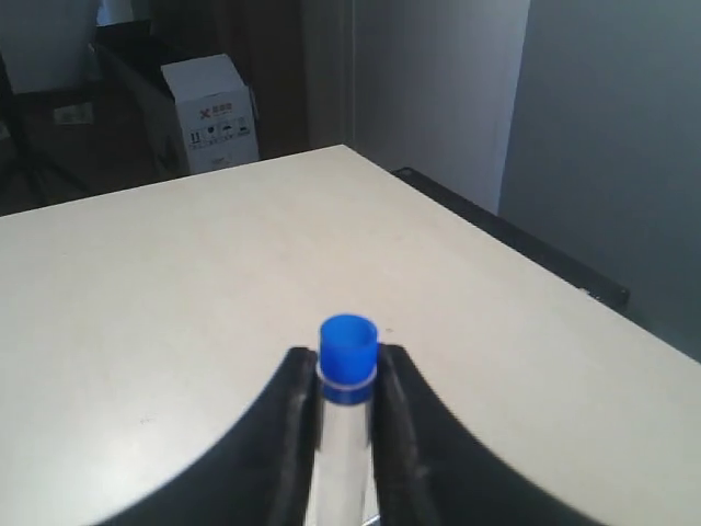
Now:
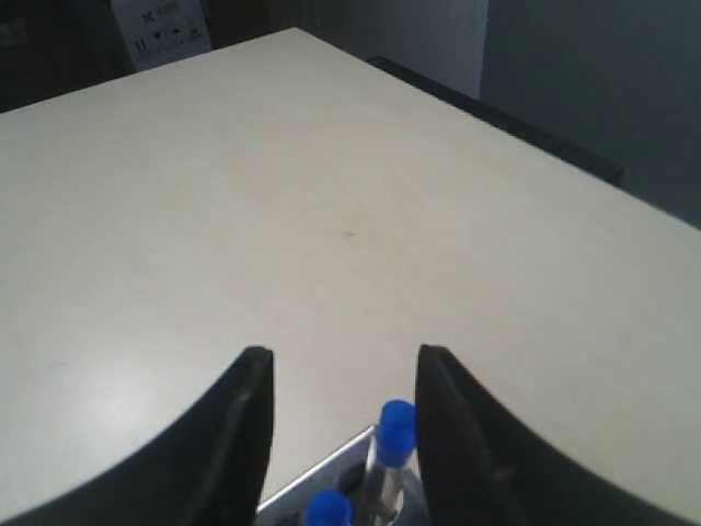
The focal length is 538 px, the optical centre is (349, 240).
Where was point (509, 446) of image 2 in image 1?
on the gripper
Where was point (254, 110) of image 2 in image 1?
[306, 214]
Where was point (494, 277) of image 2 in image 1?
[508, 382]
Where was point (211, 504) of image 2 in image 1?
on the gripper
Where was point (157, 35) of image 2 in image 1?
[210, 130]
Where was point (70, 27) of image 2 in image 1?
[132, 115]
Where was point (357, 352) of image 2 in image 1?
hidden
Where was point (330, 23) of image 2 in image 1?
[365, 132]
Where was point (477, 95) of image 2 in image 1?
[496, 211]
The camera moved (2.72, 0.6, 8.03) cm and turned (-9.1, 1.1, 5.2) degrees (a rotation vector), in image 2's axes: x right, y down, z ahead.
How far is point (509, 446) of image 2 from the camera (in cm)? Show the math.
In image 1: it moves with the camera, so can't triangulate
Estimated depth ≈ 7.8 cm
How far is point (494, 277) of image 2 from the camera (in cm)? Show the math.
In image 1: (508, 382)
Lens distortion: small
Corrected for the turn = (508, 382) rotated by (9.1, -1.1, -5.2) degrees = (501, 279)
Shift in x = 501 − 494 = 7 px, too small to triangulate
Estimated depth ≈ 35.9 cm
